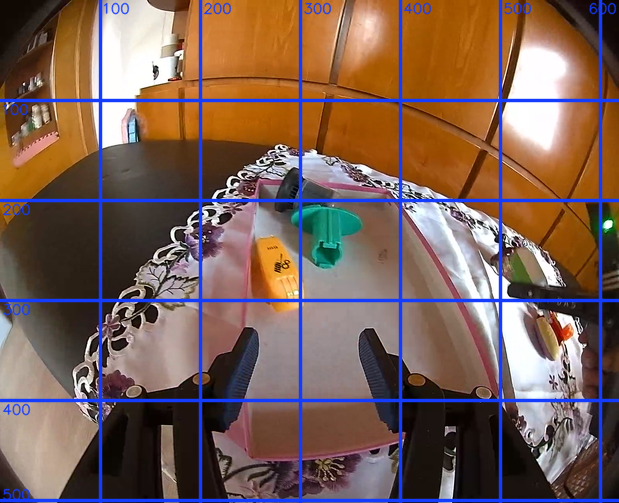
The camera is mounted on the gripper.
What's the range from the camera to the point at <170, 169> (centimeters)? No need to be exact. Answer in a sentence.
From the viewpoint of this photo, the point at <170, 169> is 37 centimeters away.
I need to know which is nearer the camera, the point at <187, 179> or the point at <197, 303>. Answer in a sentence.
Weighing the point at <187, 179> against the point at <197, 303> for camera distance, the nearer is the point at <197, 303>.
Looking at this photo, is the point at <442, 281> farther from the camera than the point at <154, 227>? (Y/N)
N
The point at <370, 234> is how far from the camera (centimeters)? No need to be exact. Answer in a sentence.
In camera coordinates, the point at <370, 234> has a depth of 29 centimeters.
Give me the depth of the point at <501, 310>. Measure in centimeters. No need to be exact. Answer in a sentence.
Seen from the camera, the point at <501, 310> lies at a depth of 24 centimeters.
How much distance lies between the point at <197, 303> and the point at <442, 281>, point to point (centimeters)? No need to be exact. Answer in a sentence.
Taking depth into account, the point at <197, 303> and the point at <442, 281> are 24 centimeters apart.
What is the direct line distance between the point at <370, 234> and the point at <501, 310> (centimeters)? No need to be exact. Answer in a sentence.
The point at <370, 234> and the point at <501, 310> sit about 22 centimeters from each other.
